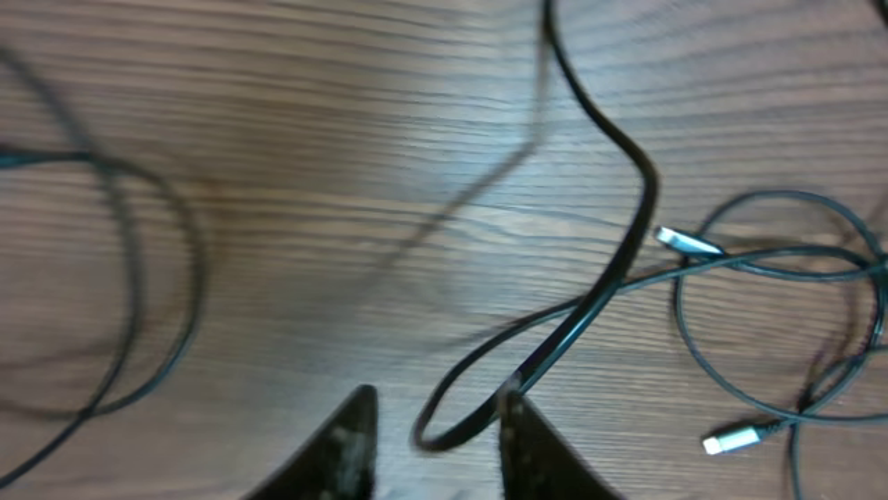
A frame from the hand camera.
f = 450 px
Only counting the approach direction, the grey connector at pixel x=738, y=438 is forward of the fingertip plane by twelve centimetres.
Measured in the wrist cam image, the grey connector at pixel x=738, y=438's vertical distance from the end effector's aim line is fourteen centimetres down.
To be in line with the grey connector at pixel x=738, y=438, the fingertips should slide seventeen centimetres to the right.
